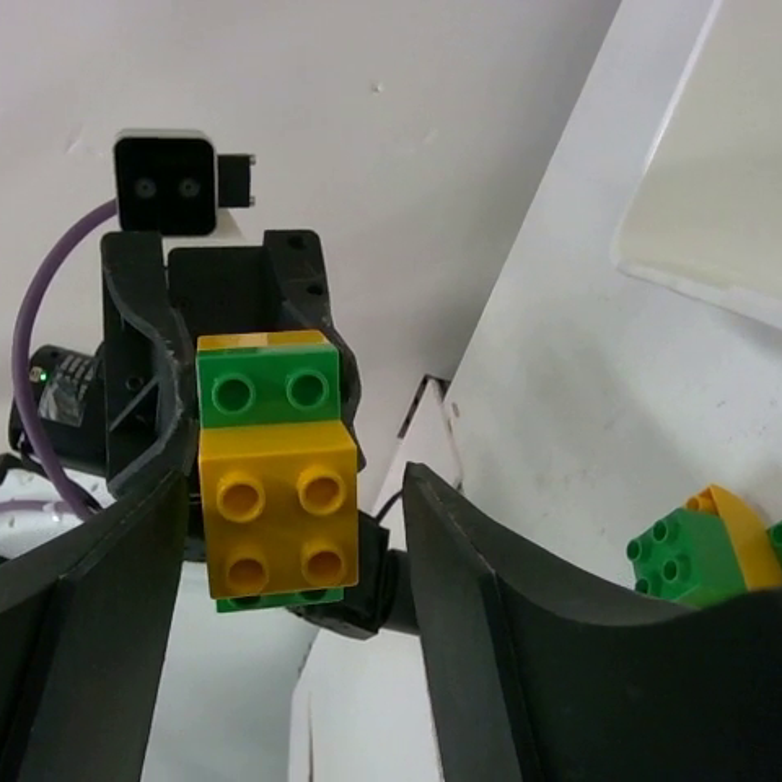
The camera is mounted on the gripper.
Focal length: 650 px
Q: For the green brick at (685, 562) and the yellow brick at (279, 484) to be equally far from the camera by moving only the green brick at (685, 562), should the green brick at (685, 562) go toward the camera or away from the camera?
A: Toward the camera.
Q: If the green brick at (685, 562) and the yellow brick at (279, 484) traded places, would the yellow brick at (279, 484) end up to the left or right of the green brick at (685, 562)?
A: Right.
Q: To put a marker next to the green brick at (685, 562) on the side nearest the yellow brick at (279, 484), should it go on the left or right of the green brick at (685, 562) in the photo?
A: Left.
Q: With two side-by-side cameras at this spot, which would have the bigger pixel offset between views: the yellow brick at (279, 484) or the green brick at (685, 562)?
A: The yellow brick.
